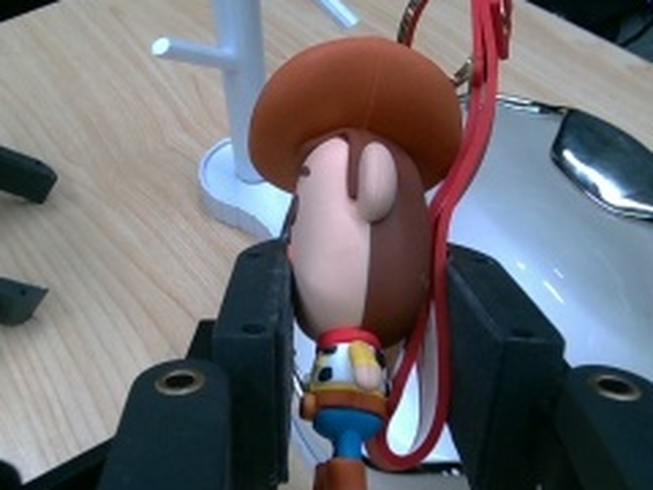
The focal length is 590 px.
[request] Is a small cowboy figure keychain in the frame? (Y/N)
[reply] Y
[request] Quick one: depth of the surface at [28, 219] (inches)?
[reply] 12.3 inches
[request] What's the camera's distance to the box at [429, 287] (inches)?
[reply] box not found
